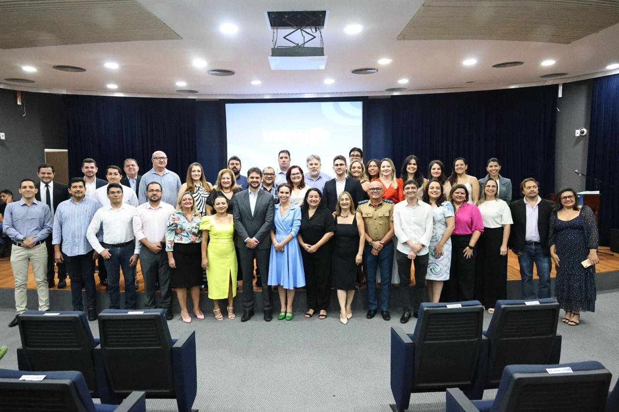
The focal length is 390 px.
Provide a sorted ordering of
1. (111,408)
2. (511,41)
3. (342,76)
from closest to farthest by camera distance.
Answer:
(111,408) → (511,41) → (342,76)

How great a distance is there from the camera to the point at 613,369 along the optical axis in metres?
3.20

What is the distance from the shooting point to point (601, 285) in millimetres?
5391

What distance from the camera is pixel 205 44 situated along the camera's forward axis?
533 cm

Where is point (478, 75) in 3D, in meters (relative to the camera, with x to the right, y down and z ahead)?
(3.21, -2.49, 7.51)

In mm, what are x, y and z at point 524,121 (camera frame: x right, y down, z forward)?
(4724, -1845, 8633)

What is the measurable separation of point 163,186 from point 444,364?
3.90 meters

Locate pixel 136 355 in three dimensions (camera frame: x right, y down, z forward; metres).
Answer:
(-1.04, 0.89, 2.36)

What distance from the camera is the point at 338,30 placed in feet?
16.0

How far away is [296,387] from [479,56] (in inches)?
220

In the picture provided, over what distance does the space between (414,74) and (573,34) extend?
2.73 metres

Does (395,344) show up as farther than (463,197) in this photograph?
No

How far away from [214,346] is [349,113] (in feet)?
22.4

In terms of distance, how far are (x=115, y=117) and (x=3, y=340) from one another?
6.30m

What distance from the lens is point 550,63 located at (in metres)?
6.69

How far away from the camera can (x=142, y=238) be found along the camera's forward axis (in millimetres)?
4176

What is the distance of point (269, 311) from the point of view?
14.5 ft

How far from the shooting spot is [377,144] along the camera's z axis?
380 inches

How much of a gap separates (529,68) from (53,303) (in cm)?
822

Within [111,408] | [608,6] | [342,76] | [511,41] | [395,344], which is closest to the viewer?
[111,408]

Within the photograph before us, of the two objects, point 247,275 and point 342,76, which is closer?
point 247,275

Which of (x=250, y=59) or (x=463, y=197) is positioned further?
(x=250, y=59)

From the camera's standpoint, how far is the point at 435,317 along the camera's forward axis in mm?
2359
